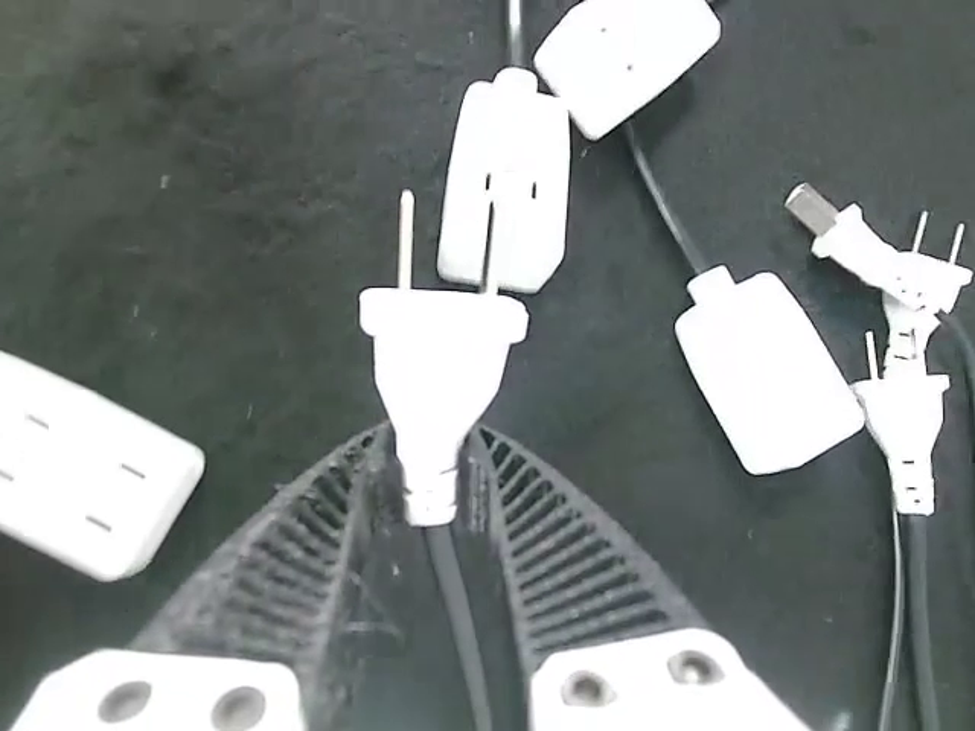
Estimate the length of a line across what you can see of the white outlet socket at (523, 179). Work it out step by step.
Real span ≈ 3.1 cm
Edge pixels: (449, 173), (568, 184)
Span in the image = √((568 − 449)² + (184 − 173)²) = 120 px
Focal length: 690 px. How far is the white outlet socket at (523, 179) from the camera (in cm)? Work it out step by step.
Distance from the camera = focal length × real span / span in the image = 690 × 3.1 / 120 = 17.8 cm
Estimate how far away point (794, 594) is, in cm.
19.3
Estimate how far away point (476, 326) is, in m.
0.112
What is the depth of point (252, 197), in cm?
17.9
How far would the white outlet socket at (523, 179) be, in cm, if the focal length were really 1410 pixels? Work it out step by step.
Distance from the camera = focal length × real span / span in the image = 1410 × 3.1 / 120 = 36.4 cm
